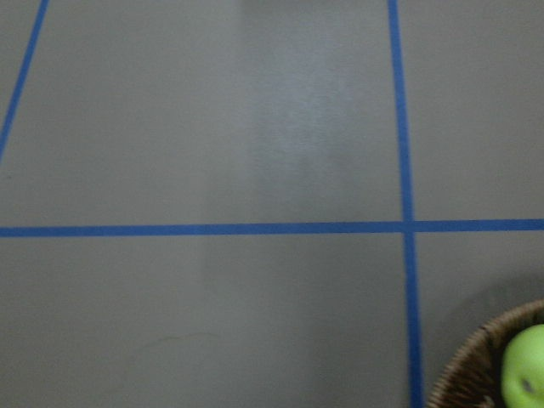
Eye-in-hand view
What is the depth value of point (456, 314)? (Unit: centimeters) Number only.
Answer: 30.8
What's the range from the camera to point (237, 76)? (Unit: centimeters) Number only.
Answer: 40.1
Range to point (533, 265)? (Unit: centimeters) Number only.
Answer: 31.4
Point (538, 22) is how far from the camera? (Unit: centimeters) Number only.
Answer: 38.4
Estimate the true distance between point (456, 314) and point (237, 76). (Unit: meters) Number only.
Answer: 0.298
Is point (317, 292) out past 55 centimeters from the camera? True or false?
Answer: False
